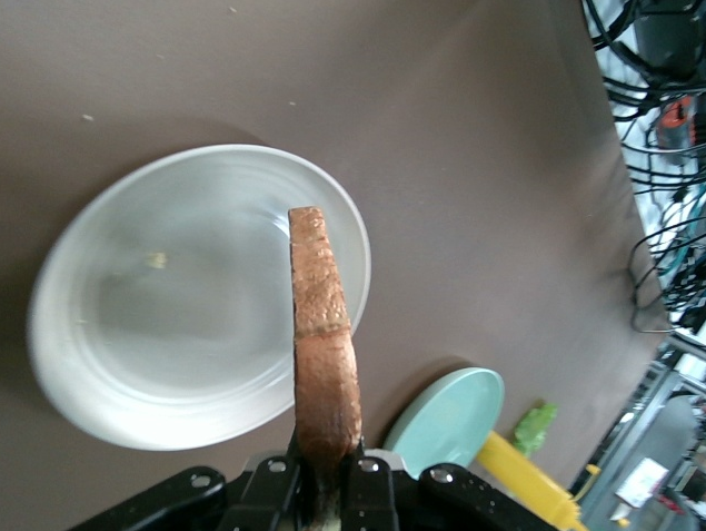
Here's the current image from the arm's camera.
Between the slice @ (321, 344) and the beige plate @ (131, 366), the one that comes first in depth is the slice.
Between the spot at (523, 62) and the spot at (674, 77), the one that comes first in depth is the spot at (523, 62).
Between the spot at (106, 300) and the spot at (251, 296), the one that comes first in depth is the spot at (106, 300).
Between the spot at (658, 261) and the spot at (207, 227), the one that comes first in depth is the spot at (207, 227).
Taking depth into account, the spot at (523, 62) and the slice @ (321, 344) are thirty-four centimetres apart.
